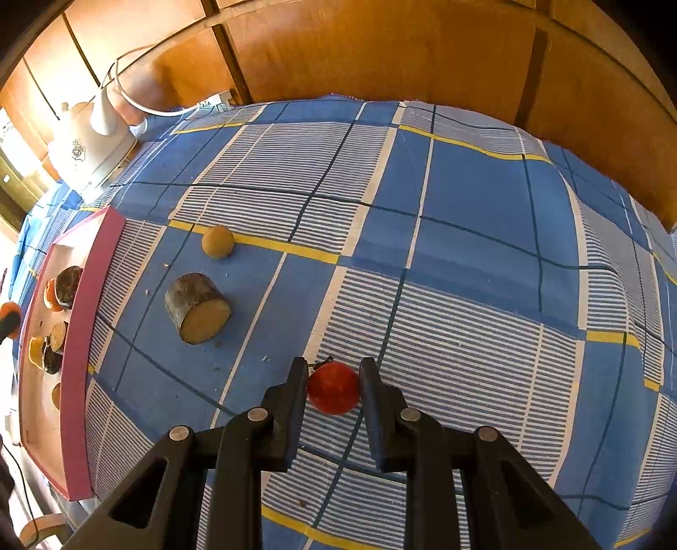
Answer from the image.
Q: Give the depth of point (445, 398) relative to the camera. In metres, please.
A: 0.120 metres
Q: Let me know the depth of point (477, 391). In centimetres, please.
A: 11.8 centimetres
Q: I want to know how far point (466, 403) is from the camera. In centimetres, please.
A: 11.6 centimetres
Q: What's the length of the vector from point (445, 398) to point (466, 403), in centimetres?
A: 1.3 centimetres
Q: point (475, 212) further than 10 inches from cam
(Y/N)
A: N
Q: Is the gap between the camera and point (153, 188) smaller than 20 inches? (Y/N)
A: Y
